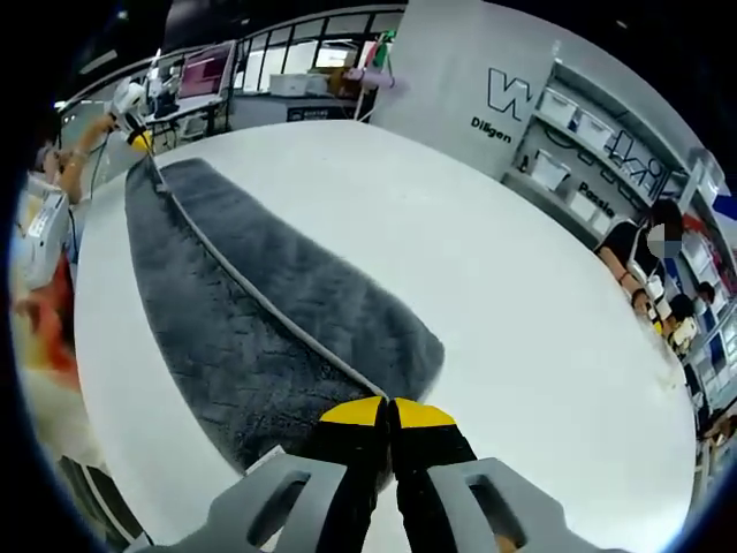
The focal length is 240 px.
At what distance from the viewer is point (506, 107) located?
1708 millimetres

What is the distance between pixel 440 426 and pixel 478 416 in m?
0.143

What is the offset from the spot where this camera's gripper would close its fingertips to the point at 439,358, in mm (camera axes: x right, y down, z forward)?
(43, 13, 94)

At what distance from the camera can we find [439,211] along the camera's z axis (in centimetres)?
44.7

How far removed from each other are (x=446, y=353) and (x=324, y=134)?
0.800 meters

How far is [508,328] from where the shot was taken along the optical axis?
276 millimetres

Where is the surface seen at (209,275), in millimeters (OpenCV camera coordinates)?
(-174, -11, 201)

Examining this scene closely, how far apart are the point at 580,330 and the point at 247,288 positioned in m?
0.494

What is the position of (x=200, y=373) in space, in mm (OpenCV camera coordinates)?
(-144, 69, 146)

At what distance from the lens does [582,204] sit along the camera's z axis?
4.571ft

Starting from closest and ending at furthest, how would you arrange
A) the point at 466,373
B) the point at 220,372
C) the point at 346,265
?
the point at 220,372
the point at 466,373
the point at 346,265

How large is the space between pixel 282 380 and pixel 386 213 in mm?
306

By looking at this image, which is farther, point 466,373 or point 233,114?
point 233,114

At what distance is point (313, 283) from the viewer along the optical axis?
24.8 cm

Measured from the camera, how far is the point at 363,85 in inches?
72.34

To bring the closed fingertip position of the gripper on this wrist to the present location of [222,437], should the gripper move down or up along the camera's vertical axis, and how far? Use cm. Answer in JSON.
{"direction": "down", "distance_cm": 5.4}

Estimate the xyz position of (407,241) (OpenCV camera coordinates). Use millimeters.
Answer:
(36, -66, 346)

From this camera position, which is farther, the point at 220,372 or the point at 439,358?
the point at 439,358

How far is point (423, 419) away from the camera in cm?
8.6

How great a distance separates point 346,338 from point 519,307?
251mm

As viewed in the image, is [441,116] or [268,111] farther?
[441,116]

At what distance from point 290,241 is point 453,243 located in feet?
0.805

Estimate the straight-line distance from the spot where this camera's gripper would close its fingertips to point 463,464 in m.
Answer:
0.073

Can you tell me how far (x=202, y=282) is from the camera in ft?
0.637

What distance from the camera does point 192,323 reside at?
0.168 metres

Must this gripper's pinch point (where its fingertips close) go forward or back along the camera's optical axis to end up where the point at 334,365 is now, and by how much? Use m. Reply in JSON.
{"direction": "forward", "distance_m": 0.054}

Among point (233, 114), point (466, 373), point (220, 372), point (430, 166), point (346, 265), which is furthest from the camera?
point (233, 114)
